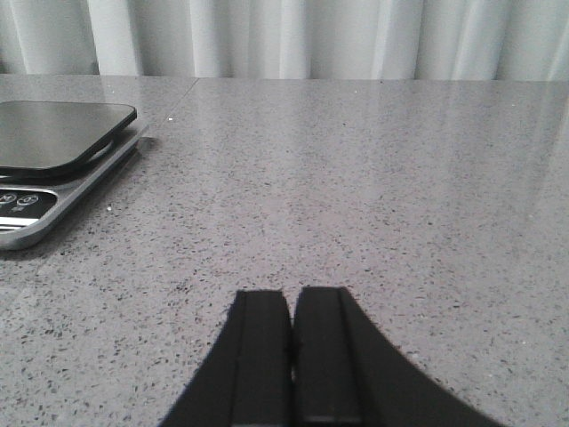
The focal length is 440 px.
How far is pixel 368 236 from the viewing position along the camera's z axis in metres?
0.286

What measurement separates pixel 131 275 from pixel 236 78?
0.478 meters

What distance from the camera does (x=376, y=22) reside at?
2.126 ft

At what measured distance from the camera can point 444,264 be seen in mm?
260

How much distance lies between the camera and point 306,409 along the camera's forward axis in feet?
0.233

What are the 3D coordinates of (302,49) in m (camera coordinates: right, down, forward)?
(0.031, -0.228, 0.652)

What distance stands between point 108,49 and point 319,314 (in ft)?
2.208

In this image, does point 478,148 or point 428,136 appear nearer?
point 478,148

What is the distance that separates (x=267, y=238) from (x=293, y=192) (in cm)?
6.8

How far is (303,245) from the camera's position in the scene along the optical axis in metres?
0.276

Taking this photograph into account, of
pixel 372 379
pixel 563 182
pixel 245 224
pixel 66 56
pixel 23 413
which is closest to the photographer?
pixel 372 379

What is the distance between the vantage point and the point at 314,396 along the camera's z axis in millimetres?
74

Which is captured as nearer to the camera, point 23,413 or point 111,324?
point 23,413

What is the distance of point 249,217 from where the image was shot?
1.001 ft

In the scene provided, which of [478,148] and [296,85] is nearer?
[478,148]

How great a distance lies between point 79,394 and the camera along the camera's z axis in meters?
0.180

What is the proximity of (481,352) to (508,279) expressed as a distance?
6.4cm

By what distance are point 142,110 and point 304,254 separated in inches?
13.26

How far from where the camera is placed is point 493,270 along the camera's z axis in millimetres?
255

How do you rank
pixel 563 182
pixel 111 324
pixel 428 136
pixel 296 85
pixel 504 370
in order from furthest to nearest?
pixel 296 85
pixel 428 136
pixel 563 182
pixel 111 324
pixel 504 370

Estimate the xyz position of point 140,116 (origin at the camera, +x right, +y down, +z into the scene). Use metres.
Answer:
(-0.160, -0.099, 0.500)

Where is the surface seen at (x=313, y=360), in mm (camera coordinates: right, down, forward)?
(6, 29, 81)

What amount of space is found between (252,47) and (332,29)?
12.2 cm
